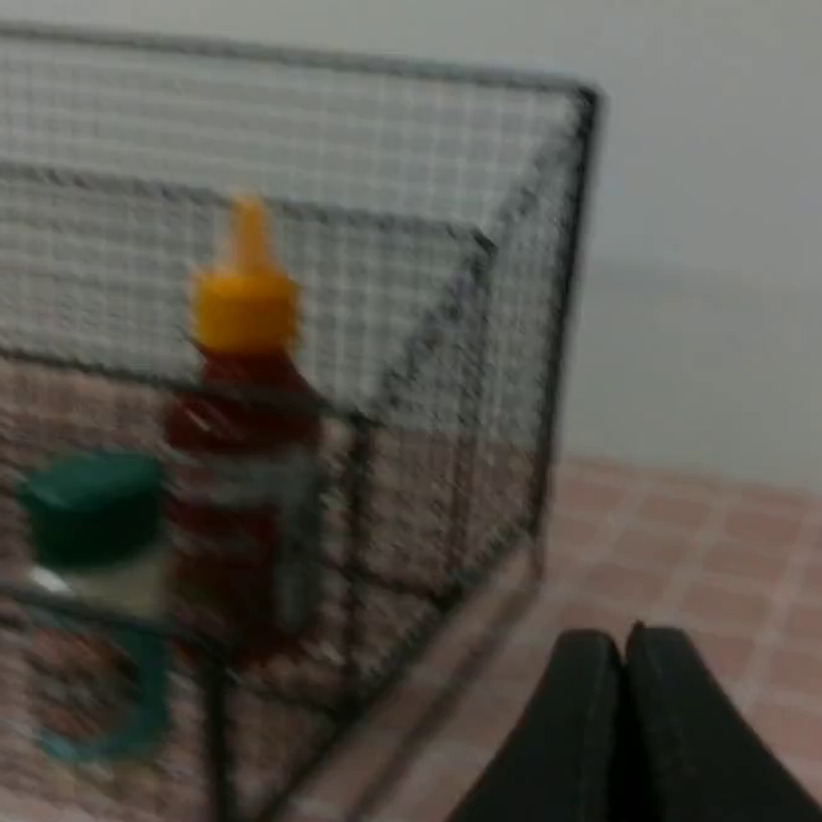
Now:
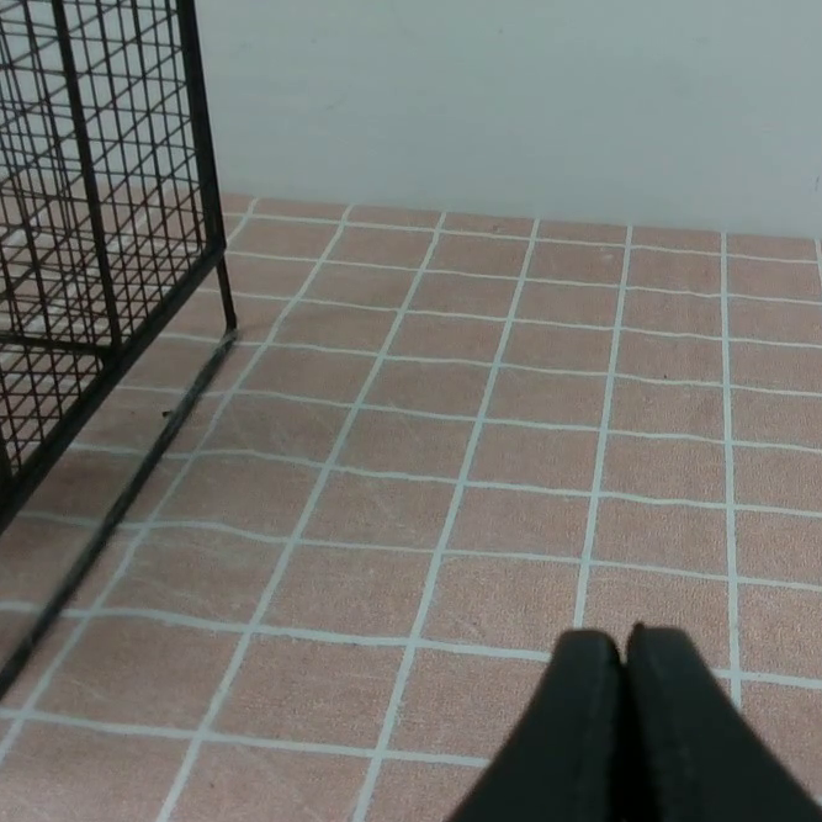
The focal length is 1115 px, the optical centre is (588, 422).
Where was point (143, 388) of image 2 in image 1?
[453, 620]
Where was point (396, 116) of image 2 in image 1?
[697, 392]
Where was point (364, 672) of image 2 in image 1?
out of view
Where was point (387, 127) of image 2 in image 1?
[688, 401]
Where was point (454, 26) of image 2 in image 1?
[761, 322]
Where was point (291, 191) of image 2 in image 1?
[594, 447]
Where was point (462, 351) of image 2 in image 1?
[738, 623]
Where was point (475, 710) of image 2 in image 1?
out of view
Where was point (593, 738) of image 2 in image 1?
on the gripper
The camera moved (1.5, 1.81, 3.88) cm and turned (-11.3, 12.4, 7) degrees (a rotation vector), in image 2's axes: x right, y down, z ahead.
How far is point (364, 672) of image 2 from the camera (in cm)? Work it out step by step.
Same point in image 1: out of view, so can't triangulate
Estimated depth ~ 33.9 cm
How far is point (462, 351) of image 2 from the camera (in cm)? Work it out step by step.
Same point in image 1: (738, 623)
Lens distortion: small
Without the rotation = (738, 623) rotated by (11.3, -12.4, -7) degrees = (505, 395)
Disparity in y = 395 - 351 = 44 px
Pixels from centre = 395 - 422 = -27 px
Depth = (focal length * move down - pixels from centre * move ahead) / disparity = (1115 * 1.81 - (-27) * 3.88) / 44 = (2018.15 - (-104.76)) / 44 = 2122.91 / 44 = 48.2 cm
